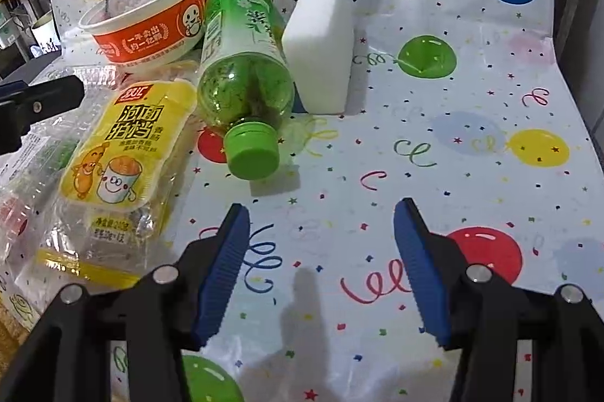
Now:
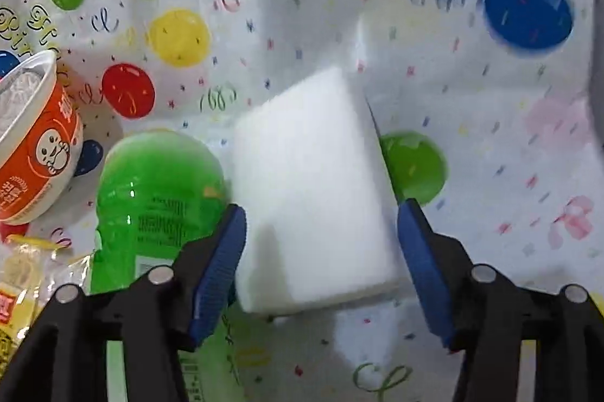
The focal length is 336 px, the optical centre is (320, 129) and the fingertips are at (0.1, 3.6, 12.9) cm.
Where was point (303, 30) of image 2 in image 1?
out of view
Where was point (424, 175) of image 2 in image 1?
[443, 61]
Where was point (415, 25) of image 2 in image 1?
out of view
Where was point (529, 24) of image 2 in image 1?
out of view
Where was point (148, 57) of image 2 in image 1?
out of view
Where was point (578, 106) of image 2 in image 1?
[546, 42]
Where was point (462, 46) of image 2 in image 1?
out of view
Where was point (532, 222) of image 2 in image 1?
[509, 93]
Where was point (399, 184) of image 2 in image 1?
[427, 64]
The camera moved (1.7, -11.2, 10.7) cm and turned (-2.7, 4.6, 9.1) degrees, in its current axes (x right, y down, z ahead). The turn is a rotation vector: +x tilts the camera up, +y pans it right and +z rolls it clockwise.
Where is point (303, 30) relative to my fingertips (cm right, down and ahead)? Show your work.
Same point in image 1: out of view, so can't triangulate
Depth by eye ≈ 17.3 cm
Right of the camera ≈ -0.9 cm
Down from the camera ≈ -5.3 cm
From the fingertips = (right, down, depth) - fingertips = (-0.9, -5.3, 17.3) - (0.1, 3.6, 12.9) = (-1.0, -8.9, 4.4) cm
Is that point where the fingertips would close? no
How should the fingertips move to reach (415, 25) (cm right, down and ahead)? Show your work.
Same point in image 1: out of view, so can't triangulate
Depth by eye ≈ 16.5 cm
Right of the camera ≈ 5.0 cm
Down from the camera ≈ -5.5 cm
From the fingertips = (right, down, depth) - fingertips = (5.0, -5.5, 16.5) - (0.1, 3.6, 12.9) = (4.9, -9.1, 3.6) cm
Is that point where the fingertips would close? no
